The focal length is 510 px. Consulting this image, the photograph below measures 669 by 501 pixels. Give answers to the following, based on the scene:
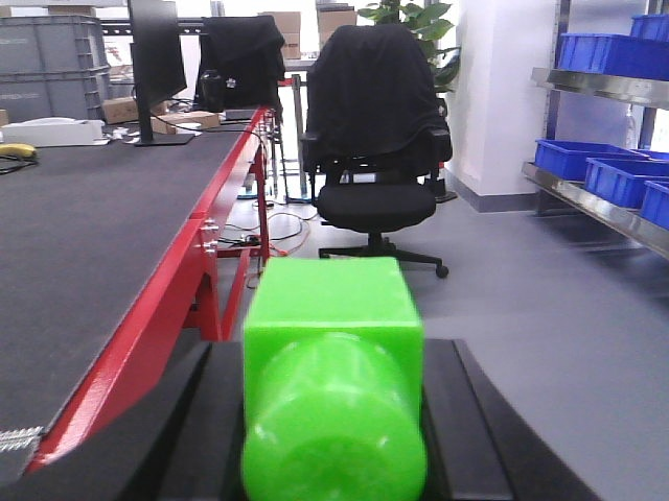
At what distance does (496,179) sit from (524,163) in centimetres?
19.3

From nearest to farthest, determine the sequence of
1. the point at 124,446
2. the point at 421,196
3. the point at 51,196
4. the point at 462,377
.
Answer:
the point at 124,446 < the point at 462,377 < the point at 51,196 < the point at 421,196

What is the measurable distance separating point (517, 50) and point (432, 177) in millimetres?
1089

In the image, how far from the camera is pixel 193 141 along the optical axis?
176.0 centimetres

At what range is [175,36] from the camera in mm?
1844

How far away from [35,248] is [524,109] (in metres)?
2.669

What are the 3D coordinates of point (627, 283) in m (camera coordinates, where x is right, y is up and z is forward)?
(1.333, -0.244, 2.250)

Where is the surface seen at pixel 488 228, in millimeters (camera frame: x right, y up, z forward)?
(936, -4, 2881)

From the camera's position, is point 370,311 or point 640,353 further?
point 640,353

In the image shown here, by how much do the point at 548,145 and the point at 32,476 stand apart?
2915 millimetres

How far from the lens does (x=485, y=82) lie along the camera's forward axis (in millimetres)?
2909

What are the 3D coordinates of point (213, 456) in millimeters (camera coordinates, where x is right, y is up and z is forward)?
(-17, -36, 82)

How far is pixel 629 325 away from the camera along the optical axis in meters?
1.958

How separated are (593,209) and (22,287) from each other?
7.440 feet

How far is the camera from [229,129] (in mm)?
1860

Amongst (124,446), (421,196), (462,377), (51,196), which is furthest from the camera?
(421,196)

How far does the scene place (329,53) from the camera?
7.385ft

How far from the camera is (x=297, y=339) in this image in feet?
0.291

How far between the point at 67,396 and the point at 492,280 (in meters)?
2.076

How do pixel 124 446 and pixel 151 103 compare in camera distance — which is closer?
pixel 124 446

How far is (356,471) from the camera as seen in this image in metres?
0.078

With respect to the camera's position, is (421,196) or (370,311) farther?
(421,196)

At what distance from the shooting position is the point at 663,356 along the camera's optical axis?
5.824ft
